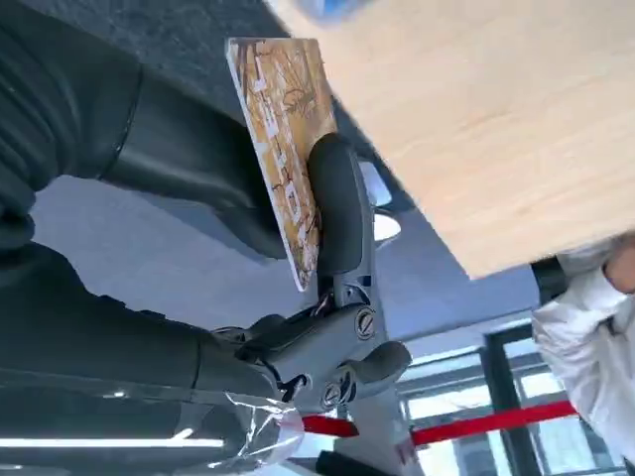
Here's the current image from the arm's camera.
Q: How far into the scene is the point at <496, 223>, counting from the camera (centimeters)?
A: 45.5 centimeters
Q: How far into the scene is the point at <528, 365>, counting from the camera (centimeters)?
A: 322.7 centimeters
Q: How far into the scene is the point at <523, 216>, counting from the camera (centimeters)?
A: 44.6 centimeters
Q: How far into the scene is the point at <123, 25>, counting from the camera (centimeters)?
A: 104.0 centimeters
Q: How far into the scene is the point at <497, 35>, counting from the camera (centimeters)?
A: 25.6 centimeters
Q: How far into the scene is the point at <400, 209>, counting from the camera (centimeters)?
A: 174.9 centimeters
